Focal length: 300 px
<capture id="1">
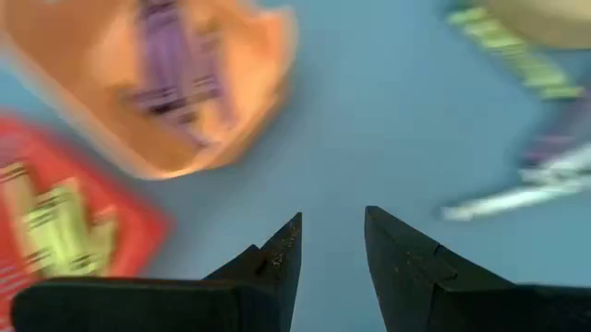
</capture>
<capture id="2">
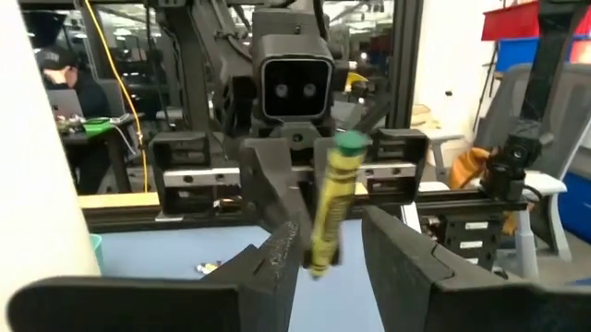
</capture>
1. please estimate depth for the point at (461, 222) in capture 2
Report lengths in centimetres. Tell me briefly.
It's 58.0 centimeters away.
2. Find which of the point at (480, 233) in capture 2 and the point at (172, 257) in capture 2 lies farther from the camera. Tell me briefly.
The point at (480, 233) in capture 2.
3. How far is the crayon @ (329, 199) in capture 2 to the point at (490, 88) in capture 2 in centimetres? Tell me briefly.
Roughly 311.4 centimeters in a straight line.
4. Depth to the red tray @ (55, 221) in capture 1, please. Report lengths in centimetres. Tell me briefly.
Approximately 20.3 centimeters.
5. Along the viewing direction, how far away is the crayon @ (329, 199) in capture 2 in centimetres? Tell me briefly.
Approximately 10.6 centimeters.
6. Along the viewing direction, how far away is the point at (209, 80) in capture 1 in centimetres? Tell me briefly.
Approximately 19.8 centimeters.
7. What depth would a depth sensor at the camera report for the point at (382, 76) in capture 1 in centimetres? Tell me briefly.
Roughly 19.5 centimeters.
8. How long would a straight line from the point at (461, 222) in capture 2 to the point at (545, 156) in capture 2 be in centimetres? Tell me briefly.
I'd say 68.0 centimeters.
